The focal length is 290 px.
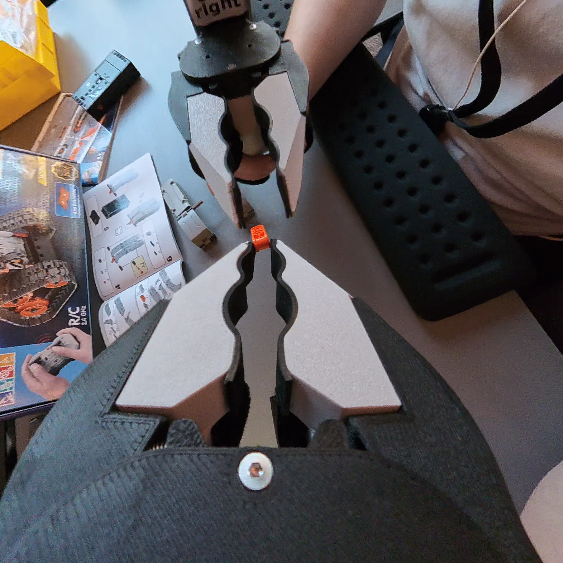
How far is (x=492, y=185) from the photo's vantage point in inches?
11.63

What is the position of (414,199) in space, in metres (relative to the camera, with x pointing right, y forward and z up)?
(0.125, 0.281, 0.080)

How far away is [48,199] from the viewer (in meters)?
0.34

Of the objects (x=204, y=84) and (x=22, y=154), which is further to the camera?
(x=22, y=154)

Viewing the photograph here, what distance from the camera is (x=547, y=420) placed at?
242mm

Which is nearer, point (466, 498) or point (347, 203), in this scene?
point (466, 498)

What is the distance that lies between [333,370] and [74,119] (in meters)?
0.61

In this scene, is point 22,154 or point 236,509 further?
point 22,154

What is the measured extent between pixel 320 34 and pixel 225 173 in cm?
25.3

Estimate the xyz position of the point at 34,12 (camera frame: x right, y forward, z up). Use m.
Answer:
(-0.432, 0.458, 0.472)

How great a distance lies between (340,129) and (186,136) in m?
0.20

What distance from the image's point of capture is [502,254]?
0.26 m

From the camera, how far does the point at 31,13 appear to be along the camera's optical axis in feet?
1.47

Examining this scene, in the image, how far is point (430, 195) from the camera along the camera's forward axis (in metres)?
0.28

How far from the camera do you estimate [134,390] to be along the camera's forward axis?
67mm

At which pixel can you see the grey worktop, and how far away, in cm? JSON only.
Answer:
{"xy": [473, 371], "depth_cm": 26.0}

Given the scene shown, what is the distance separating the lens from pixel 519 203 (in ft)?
0.97

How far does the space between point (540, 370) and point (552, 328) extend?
11.9 cm
